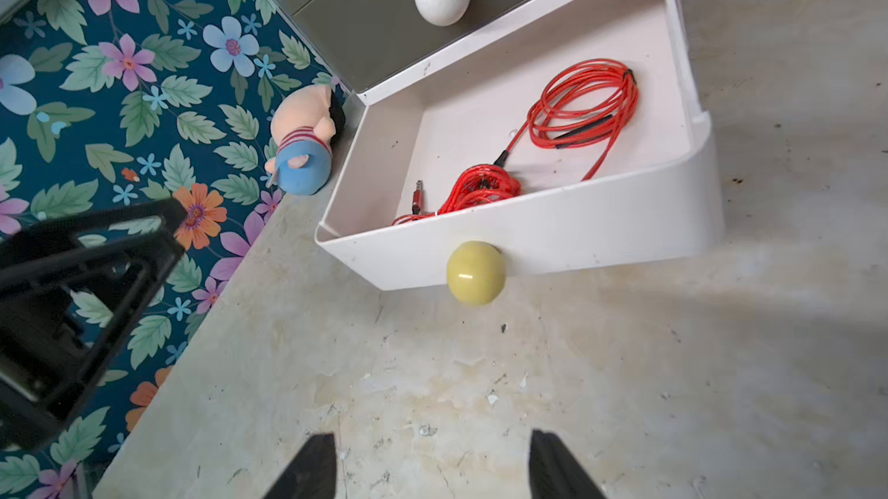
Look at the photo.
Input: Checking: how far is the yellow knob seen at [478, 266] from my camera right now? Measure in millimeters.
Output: 175
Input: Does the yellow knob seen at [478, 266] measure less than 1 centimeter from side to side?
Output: nope
